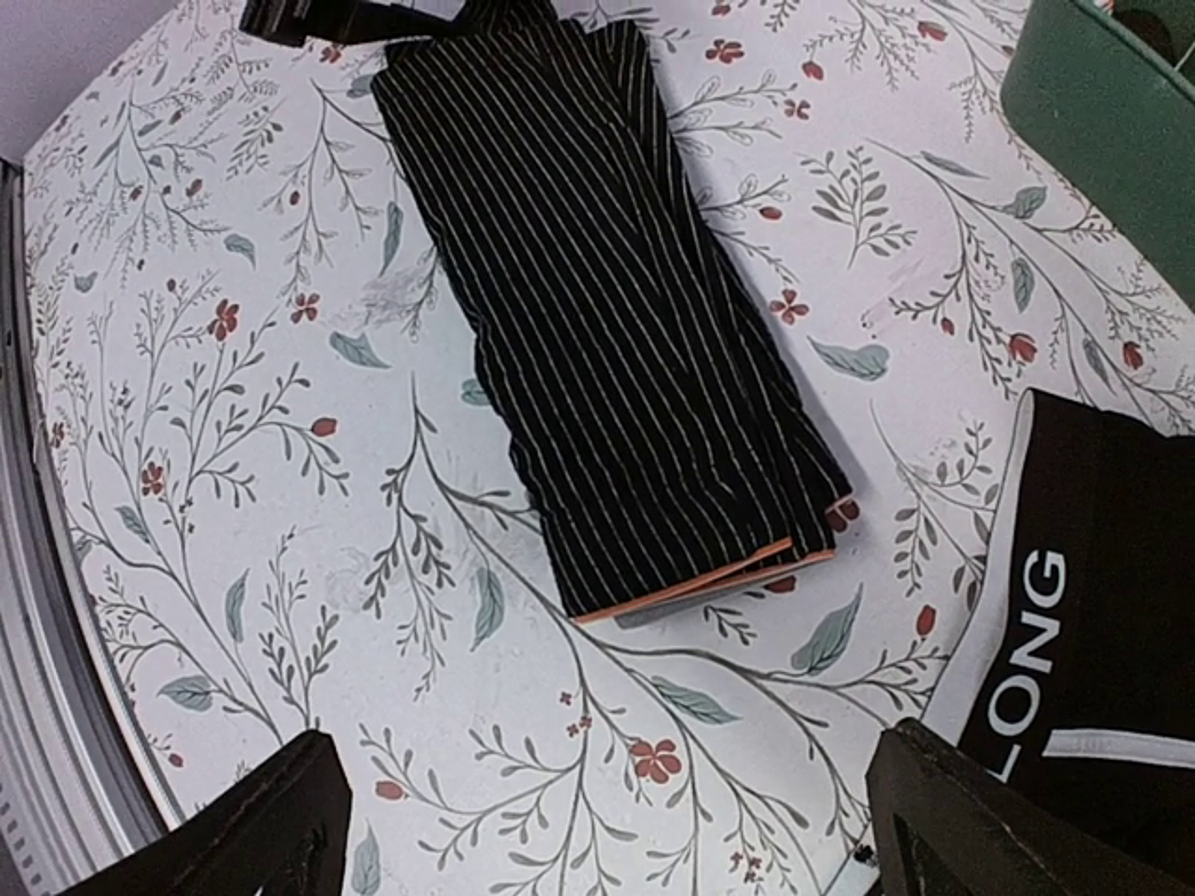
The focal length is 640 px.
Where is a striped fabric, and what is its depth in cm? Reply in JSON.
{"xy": [678, 471], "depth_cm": 18.9}
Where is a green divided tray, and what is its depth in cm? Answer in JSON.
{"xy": [1089, 94], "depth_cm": 15.8}
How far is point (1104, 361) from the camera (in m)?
0.183
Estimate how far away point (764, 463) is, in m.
0.183
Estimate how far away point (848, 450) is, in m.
0.192
